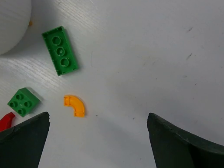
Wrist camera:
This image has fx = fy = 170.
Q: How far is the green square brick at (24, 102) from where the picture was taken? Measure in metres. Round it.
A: 0.25
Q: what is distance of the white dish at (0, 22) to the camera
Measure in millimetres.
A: 179
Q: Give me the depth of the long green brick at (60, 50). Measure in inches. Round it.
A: 10
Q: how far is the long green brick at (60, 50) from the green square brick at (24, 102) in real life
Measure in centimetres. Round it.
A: 9
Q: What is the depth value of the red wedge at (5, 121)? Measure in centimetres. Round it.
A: 27
